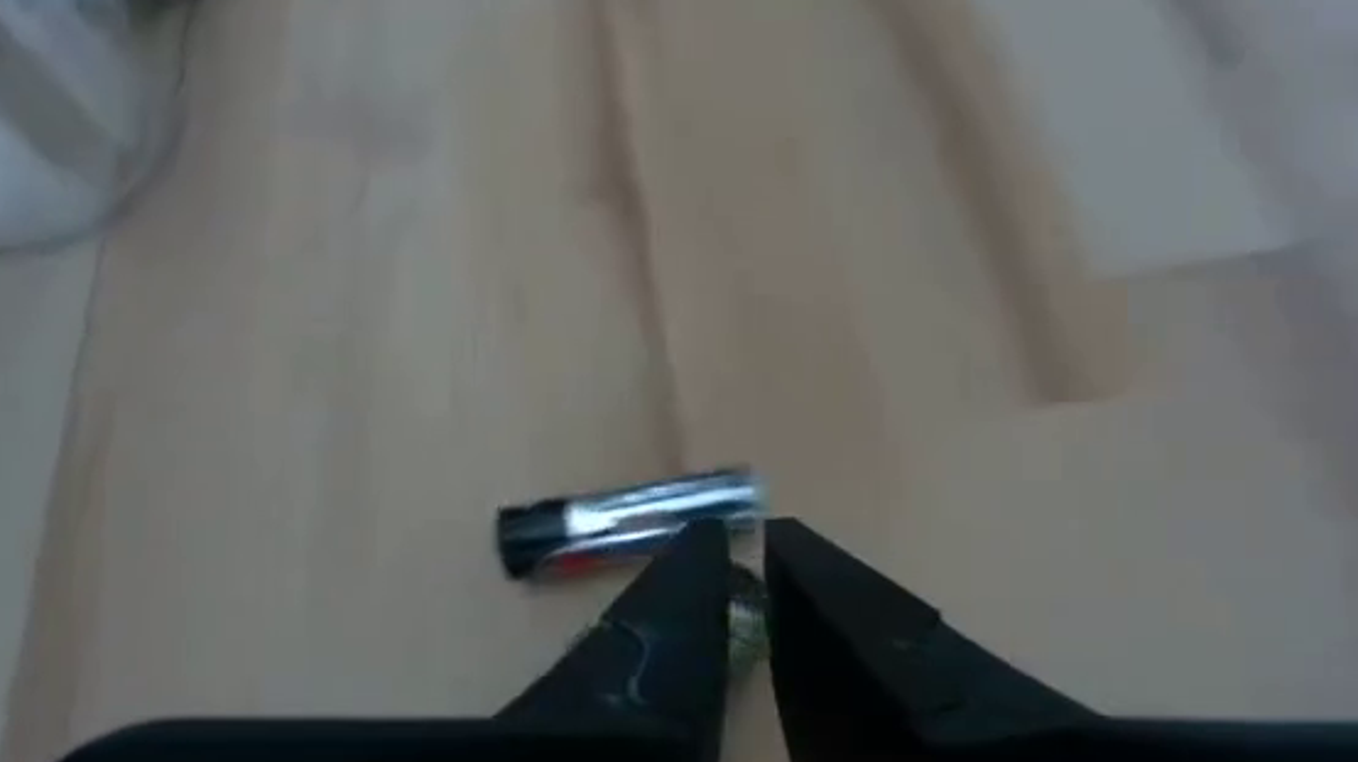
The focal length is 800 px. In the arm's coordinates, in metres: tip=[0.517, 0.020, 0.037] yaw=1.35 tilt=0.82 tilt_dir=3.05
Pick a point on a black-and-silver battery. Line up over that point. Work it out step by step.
Black-and-silver battery: pixel (577, 532)
Where the gripper would land: (749, 614)
Offset right in the picture ≈ -0.030 m
Offset up in the picture ≈ 0.013 m
Picture right, in the arm's axes = (cos(yaw), sin(yaw)) = (cos(1.35), sin(1.35)) = (0.219, 0.976)
Picture up, in the arm's axes = (-sin(yaw), cos(yaw)) = (-0.976, 0.219)
Move = offset right × picture right + offset up × picture up = -0.030 × (0.219, 0.976) + 0.013 × (-0.976, 0.219) = (-0.019, -0.026) m
Target = tip + move = (0.517, 0.020) + (-0.019, -0.026) = (0.498, -0.006) m
Distance to move = √((-0.019)² + (-0.026)²) = 0.032 m
Lined up already (within 0.02 m)? 0.032 ≥ 0.02, so no
